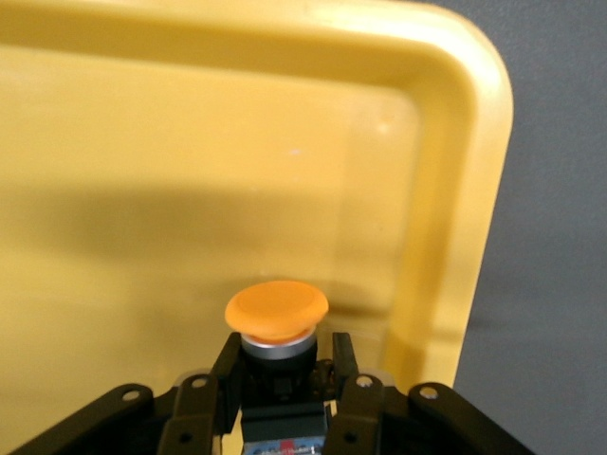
the orange-yellow button located at (276,318) z-depth = 0.13 m
the point at (428,346) camera depth = 0.16 m
the orange-yellow button located at (276,318) ↔ the point at (260,439) distance = 0.04 m
